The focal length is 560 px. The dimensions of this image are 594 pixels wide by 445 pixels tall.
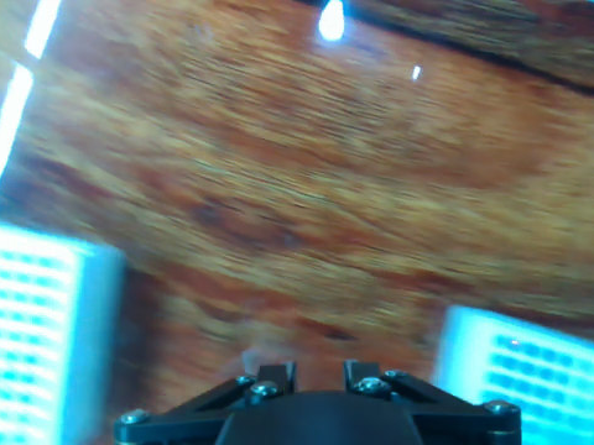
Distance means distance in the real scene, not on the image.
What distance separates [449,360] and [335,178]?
14.3 centimetres

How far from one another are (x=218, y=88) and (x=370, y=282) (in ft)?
0.547

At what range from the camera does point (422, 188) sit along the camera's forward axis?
375 millimetres

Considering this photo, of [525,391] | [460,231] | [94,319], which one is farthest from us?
[460,231]

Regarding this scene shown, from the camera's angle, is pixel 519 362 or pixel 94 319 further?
pixel 94 319

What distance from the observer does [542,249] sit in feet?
1.218

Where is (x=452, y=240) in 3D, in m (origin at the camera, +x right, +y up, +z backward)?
(0.105, -0.012, -0.373)

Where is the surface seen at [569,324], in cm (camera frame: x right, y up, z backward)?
(18.3, -6.9, -36.8)

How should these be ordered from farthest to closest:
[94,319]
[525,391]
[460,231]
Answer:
[460,231]
[94,319]
[525,391]

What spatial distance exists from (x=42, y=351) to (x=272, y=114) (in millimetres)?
200

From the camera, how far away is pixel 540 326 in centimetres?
36.9

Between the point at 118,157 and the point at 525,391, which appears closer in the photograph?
the point at 525,391

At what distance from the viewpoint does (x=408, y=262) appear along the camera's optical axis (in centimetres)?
37.3

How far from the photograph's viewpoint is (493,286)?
37.1cm

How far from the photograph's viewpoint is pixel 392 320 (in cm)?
37.1

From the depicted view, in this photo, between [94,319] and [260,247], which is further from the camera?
[260,247]

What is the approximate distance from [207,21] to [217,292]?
184 mm

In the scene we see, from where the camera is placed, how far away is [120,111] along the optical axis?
1.254 feet

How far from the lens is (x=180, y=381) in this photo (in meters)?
0.372

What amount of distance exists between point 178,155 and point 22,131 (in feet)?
0.339

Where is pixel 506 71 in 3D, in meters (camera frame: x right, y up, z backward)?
(0.144, 0.104, -0.378)

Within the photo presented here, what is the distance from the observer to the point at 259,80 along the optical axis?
381mm

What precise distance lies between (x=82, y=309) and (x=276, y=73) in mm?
194
